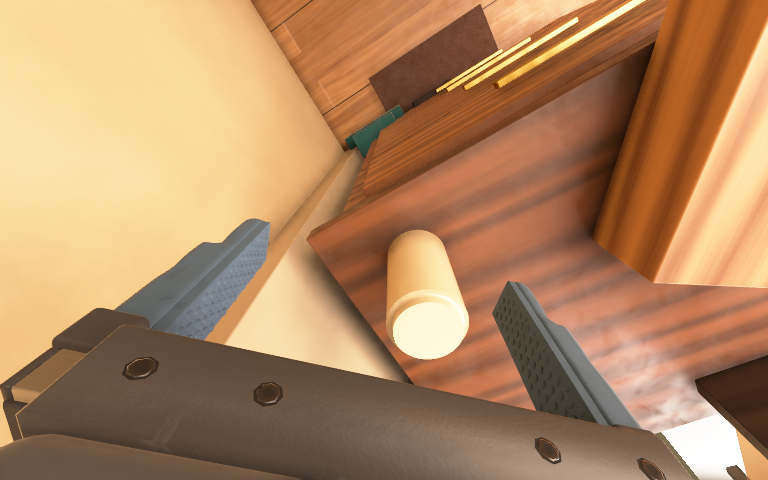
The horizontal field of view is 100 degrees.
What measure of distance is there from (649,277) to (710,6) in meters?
0.221

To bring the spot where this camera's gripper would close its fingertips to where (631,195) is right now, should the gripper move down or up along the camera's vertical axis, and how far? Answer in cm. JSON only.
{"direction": "up", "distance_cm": 5.9}

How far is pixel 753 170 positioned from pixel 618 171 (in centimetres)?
10.2

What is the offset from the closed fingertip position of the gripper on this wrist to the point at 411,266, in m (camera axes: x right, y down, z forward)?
(0.025, 0.011, 0.157)

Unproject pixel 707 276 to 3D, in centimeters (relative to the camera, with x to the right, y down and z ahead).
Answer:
(29.0, 3.3, 29.2)

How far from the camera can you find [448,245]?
15.54 inches

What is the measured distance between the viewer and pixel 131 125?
1.349 feet

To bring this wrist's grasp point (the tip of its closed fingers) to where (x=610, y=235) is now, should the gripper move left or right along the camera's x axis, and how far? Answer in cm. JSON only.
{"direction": "right", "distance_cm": 24.5}

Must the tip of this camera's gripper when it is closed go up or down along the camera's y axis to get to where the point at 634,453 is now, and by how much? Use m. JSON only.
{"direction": "down", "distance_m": 0.027}

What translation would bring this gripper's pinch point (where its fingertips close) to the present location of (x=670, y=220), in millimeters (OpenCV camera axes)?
(245, -31, 128)

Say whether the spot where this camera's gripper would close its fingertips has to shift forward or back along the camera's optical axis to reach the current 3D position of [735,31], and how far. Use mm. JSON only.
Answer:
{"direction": "forward", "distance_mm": 81}

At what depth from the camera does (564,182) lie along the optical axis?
0.361 m

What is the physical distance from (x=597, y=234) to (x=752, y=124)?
0.159 meters

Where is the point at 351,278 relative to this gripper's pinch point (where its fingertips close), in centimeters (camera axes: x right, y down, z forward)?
(-4.3, 3.5, 26.4)

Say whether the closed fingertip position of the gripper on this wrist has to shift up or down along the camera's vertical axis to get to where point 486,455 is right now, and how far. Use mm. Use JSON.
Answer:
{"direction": "down", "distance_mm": 22}

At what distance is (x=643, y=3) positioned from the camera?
0.508 m

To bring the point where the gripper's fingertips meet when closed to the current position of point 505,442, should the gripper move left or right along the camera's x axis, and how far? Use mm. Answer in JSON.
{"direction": "right", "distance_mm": 20}

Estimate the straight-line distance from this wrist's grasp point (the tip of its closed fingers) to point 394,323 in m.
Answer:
0.131

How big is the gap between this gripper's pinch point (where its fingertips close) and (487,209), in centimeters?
25.7

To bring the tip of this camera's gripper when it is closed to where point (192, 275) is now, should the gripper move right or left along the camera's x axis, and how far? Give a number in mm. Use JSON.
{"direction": "left", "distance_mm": 58}
